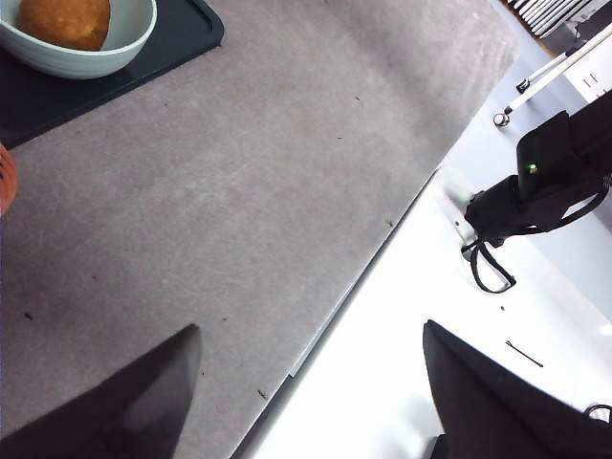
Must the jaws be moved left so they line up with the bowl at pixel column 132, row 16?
yes
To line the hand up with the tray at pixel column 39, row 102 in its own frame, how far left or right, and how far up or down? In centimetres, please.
Move the gripper 20.0 cm left and 4.7 cm up.
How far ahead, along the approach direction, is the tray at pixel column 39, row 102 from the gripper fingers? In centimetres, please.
Looks like 22.4 cm.
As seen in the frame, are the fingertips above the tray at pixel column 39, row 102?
No.
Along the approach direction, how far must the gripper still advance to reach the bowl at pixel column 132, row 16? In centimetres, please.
Roughly 28.1 cm.
